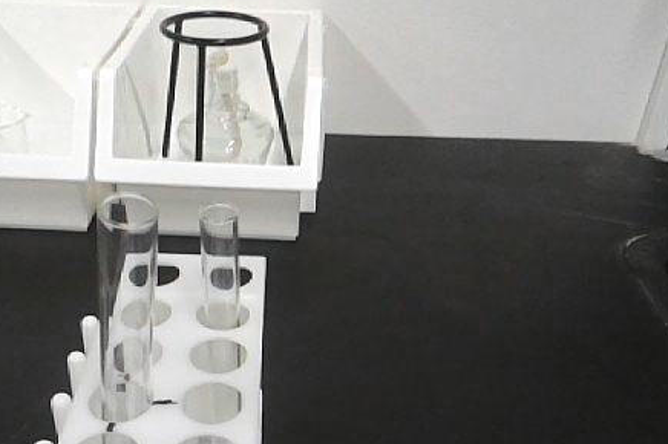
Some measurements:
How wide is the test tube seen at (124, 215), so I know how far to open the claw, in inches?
0.7
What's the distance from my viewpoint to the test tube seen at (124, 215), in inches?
9.0
